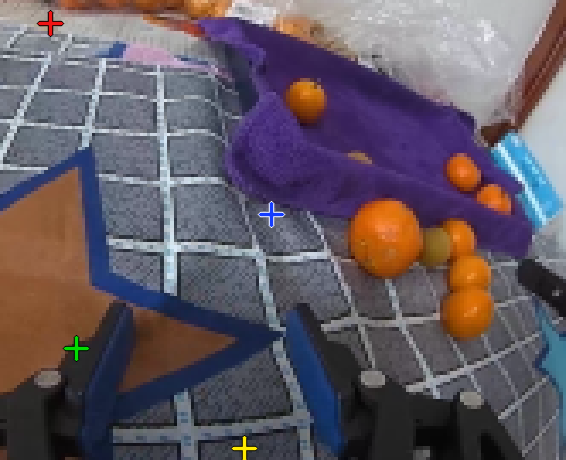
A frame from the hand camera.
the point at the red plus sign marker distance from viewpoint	21.5 centimetres
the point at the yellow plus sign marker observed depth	9.8 centimetres
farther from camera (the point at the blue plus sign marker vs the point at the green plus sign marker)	The point at the blue plus sign marker
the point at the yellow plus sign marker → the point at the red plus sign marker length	33.2 centimetres
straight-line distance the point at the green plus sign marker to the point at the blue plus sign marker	12.3 centimetres
